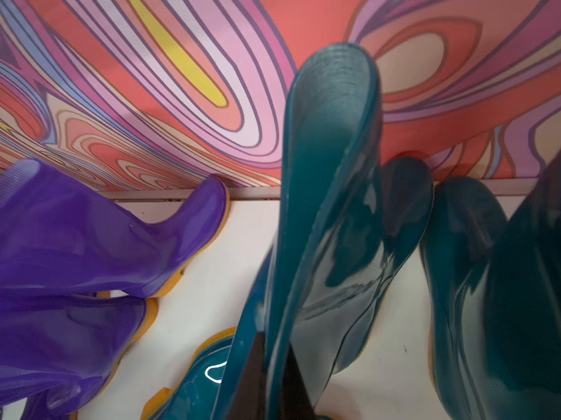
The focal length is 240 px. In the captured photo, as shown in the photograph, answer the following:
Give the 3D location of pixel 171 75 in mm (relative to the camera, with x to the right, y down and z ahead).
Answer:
(-124, -142, 263)

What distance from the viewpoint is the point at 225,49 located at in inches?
8.89

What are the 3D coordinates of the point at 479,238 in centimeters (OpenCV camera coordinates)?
(20.1, 2.7, 24.5)

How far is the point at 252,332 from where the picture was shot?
0.307 feet

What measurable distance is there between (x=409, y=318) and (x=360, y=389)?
0.10 metres

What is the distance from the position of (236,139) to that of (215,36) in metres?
0.14

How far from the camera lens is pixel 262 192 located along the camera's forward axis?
447 millimetres

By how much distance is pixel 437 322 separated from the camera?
0.25 metres

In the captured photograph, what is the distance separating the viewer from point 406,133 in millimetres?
283

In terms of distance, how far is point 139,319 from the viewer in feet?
1.31

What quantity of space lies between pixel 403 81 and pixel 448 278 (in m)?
0.19

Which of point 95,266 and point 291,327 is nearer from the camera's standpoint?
point 291,327

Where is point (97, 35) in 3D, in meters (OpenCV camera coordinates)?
(-0.184, -0.163, 0.230)

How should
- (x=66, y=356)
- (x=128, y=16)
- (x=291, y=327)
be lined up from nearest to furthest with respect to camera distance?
1. (x=291, y=327)
2. (x=128, y=16)
3. (x=66, y=356)

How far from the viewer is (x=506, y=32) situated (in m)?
0.18

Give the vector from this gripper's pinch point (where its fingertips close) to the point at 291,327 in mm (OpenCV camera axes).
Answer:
(5, -17, -23)

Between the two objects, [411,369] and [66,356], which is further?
[66,356]

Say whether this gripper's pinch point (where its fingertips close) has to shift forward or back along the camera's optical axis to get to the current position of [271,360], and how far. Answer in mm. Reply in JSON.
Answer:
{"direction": "back", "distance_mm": 20}

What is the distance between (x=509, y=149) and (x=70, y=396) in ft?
2.42

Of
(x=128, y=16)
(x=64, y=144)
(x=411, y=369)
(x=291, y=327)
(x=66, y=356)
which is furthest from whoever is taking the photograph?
(x=64, y=144)

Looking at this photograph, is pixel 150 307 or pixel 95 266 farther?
pixel 150 307

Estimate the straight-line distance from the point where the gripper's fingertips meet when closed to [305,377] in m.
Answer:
0.04

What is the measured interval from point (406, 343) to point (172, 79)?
40.1 cm

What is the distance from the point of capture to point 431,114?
0.26 m

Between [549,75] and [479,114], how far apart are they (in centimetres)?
5.0

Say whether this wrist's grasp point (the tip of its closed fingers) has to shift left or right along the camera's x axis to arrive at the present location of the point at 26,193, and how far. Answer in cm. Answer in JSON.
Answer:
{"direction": "left", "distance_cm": 24.5}

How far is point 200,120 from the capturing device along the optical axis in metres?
0.32
